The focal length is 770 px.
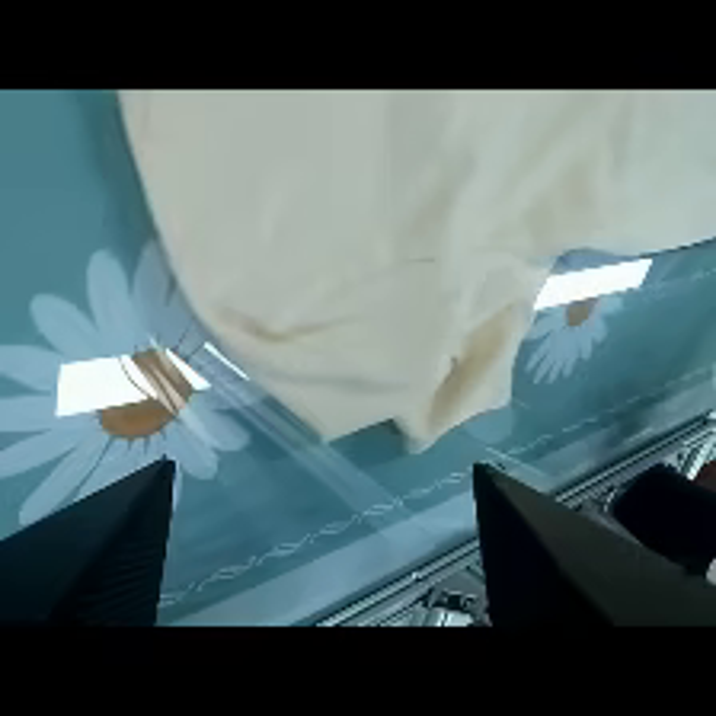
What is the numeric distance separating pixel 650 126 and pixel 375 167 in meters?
0.232

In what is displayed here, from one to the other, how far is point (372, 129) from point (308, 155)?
3.4cm

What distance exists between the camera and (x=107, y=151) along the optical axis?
0.238 meters

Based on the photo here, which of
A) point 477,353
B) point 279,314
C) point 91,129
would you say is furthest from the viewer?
point 477,353

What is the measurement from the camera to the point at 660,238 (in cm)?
53.6

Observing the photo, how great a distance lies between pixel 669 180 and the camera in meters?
0.512

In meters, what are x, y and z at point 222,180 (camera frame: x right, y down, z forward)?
(-0.040, -0.068, 0.273)

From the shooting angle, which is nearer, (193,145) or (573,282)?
(193,145)

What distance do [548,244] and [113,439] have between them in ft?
0.901

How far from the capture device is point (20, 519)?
276mm

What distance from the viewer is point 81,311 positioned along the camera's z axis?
255mm

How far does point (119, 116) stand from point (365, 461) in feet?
0.760

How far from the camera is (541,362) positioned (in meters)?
0.502

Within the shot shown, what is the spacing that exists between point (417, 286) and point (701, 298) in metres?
0.391

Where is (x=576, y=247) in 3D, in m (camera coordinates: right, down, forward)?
(0.148, -0.074, 0.465)

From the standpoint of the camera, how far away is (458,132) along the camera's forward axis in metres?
0.348

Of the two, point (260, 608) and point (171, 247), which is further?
point (260, 608)

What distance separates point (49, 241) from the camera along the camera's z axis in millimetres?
237

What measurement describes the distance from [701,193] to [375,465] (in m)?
0.327

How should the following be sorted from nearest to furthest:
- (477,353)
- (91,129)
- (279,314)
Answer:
(91,129) → (279,314) → (477,353)

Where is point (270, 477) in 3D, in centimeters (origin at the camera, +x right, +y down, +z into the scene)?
(-3.0, 5.1, 36.1)

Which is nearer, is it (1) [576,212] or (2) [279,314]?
(2) [279,314]

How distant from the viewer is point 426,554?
1.687ft
